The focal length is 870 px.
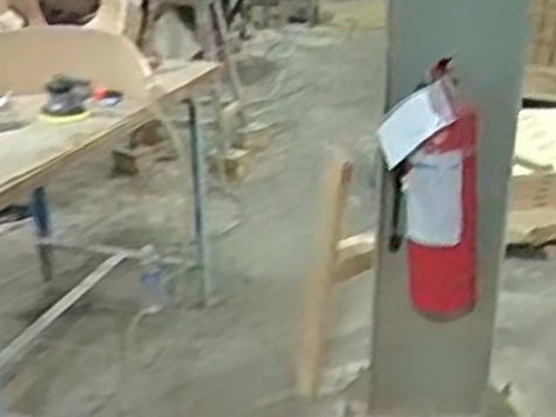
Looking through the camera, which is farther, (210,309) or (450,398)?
(210,309)

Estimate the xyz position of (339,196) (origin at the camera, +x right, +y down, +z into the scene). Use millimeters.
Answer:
(136, -25, 1907)

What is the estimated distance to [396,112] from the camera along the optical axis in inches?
70.53

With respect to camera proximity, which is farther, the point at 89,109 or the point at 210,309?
the point at 210,309

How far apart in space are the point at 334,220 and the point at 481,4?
58.9cm

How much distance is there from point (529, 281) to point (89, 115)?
1.486 metres

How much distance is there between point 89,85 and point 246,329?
0.882m

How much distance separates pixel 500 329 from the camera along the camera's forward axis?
257.6 centimetres

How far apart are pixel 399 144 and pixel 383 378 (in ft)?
2.082

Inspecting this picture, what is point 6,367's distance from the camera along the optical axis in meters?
2.497

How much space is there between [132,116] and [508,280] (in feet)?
4.386

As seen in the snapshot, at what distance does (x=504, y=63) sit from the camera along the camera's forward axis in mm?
1685

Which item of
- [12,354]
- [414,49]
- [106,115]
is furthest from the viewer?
[12,354]

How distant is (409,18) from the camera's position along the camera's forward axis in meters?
1.751

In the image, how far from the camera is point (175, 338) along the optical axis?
8.416 ft

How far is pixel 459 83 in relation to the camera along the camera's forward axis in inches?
68.65

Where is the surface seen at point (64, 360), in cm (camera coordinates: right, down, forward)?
(-62.3, 44.6, 257.8)

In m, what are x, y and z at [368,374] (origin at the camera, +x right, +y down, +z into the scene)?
(0.224, 0.411, 2.128)

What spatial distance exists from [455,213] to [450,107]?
0.773 feet

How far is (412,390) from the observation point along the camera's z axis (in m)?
2.107

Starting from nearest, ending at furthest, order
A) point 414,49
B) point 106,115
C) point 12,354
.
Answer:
point 414,49
point 106,115
point 12,354

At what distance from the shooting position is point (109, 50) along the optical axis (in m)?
2.064

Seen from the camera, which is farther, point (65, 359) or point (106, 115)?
point (65, 359)
